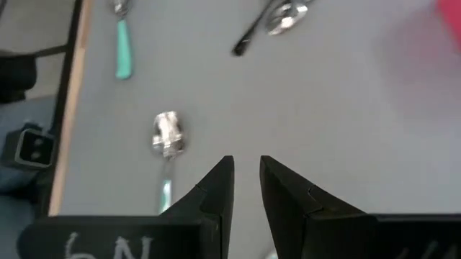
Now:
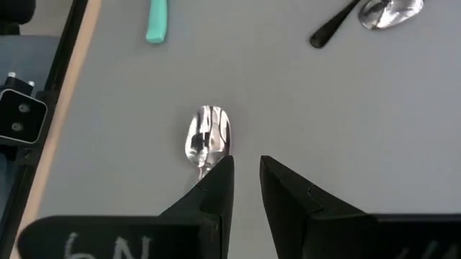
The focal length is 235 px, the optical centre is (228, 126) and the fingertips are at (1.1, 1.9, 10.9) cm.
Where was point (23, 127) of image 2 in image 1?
[40, 154]
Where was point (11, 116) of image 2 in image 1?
[31, 149]
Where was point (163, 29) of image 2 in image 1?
[128, 66]
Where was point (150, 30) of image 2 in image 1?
[119, 69]
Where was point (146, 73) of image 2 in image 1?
[121, 101]
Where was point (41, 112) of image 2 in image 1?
[51, 143]
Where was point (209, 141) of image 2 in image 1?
[167, 135]
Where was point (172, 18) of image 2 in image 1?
[136, 57]
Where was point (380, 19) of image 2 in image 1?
[280, 26]
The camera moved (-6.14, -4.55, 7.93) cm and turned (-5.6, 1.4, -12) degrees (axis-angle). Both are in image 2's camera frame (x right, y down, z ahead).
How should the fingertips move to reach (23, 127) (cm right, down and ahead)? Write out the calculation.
Match in image 1: (40, 154)
Lens distortion: small
With the camera's turn undone = (40, 154) rotated by (5.6, -1.4, 12) degrees = (31, 90)
Shift in y = 90 − 127 = -37 px
Pixels from centre = 90 − 126 = -36 px
Depth = (focal length × move down − pixels from centre × move ahead) / shift = (235 × (-4.55) − (-36) × 7.93) / (-37) = (-1069.25 − (-285.48)) / (-37) = -783.77 / (-37) = 21.2 cm
Right of the camera ≈ -18.8 cm
Down from the camera ≈ 0.1 cm
From the fingertips = (right, down, depth) − fingertips = (-18.8, 0.1, 21.2) − (1.1, 1.9, 10.9) = (-19.9, -1.8, 10.3) cm
Would closing now pinch that exact spot? no
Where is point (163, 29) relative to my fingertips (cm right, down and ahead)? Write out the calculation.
Match in image 1: (128, 66)
Lens distortion: small
With the camera's turn undone = (128, 66) rotated by (5.6, -1.4, 12) degrees = (135, 19)
Shift in x = 135 − 163 = -28 px
Pixels from centre = 135 − 228 = -93 px
Depth = (focal length × move right − pixels from centre × move ahead) / shift = (235 × (-6.14) − (-93) × 7.93) / (-28) = (-1442.9 − (-737.49)) / (-28) = -705.41 / (-28) = 25.2 cm
Right of the camera ≈ -7.1 cm
Down from the camera ≈ -10.5 cm
From the fingertips = (right, down, depth) − fingertips = (-7.1, -10.5, 25.2) − (1.1, 1.9, 10.9) = (-8.2, -12.4, 14.3) cm
Would closing now pinch that exact spot? no
